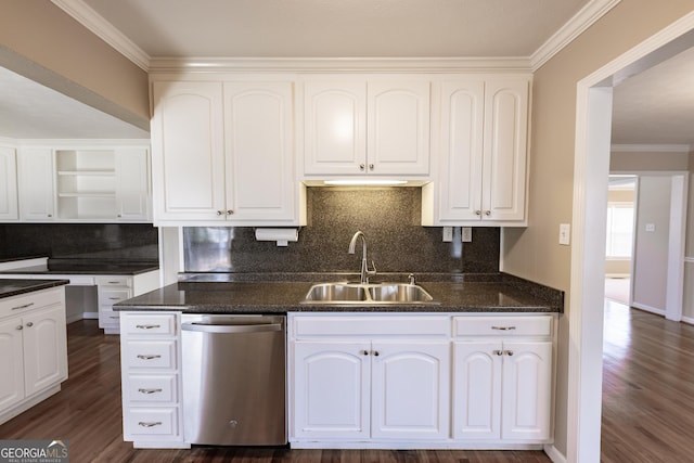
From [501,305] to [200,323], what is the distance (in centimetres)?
173

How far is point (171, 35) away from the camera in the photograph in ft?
5.96

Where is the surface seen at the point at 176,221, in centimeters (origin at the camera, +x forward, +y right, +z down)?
(215, -116, -7)

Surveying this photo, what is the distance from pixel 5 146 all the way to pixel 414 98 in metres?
4.96

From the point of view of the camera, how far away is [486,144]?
207cm

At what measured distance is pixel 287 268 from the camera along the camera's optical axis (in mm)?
2480

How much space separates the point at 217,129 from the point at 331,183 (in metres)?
0.84

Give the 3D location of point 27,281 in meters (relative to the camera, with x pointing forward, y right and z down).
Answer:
(2.39, -2.42, 0.38)

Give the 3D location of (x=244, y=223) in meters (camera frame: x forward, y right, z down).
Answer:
(2.14, -0.70, -0.05)

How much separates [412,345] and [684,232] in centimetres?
510

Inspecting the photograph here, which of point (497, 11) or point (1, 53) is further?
point (497, 11)

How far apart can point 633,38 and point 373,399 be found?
2.15 metres

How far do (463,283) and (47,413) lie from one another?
3168 mm

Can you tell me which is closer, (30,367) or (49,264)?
(30,367)

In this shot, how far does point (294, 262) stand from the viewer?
8.14 ft

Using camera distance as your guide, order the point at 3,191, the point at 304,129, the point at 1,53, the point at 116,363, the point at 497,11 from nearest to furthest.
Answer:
the point at 1,53 → the point at 497,11 → the point at 304,129 → the point at 116,363 → the point at 3,191

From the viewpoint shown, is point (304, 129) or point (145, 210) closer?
point (304, 129)

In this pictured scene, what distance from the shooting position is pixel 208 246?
248cm

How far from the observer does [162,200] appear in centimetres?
213

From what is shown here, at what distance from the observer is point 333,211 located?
97.5 inches

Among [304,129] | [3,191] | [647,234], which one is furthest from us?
[647,234]

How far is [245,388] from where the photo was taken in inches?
71.5

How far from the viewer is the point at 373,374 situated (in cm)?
181
